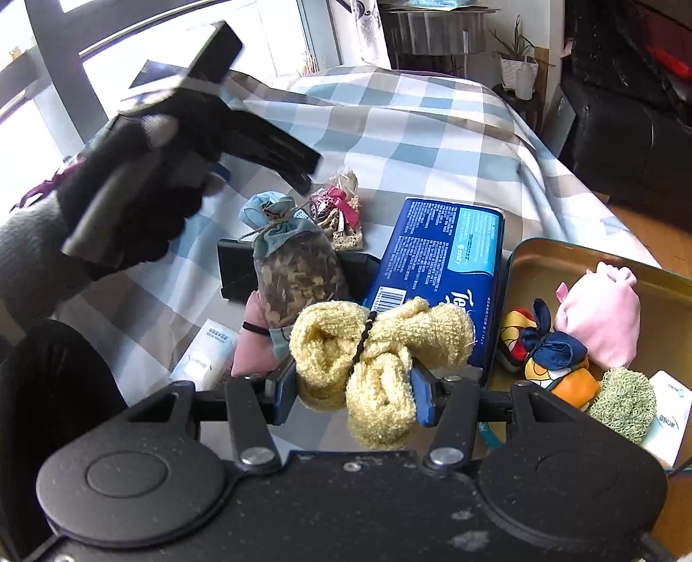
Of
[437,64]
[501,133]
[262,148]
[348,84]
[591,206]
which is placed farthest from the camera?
[437,64]

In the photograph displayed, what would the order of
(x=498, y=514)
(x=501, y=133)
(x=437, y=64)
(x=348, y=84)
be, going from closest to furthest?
(x=498, y=514), (x=501, y=133), (x=348, y=84), (x=437, y=64)

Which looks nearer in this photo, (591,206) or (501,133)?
(591,206)

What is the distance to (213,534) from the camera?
0.114 feet

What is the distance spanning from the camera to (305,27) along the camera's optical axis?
104.8 cm

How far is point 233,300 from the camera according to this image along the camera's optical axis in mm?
332

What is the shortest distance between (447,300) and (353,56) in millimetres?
1351

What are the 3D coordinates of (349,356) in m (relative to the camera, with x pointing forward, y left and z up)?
(0.121, 0.002, -0.027)

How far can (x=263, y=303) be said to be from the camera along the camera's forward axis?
0.821 ft

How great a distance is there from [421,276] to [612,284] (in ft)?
0.542

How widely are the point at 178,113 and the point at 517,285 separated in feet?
0.995

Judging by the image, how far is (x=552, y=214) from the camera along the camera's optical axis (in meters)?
0.359

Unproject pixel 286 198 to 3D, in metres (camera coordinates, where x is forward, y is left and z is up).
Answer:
(0.256, 0.055, 0.072)

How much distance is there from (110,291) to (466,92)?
73.1 centimetres

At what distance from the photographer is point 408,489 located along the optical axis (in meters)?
0.048

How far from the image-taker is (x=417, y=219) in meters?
0.272

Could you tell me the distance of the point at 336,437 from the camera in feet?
0.750

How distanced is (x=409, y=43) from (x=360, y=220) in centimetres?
72.6

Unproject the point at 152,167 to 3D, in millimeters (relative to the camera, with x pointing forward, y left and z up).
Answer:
(161, 124, 72)

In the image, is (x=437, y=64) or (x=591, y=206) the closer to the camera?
(x=591, y=206)

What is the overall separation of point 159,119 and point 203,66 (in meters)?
0.049

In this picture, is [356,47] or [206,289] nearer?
[206,289]

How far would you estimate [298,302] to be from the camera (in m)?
0.241
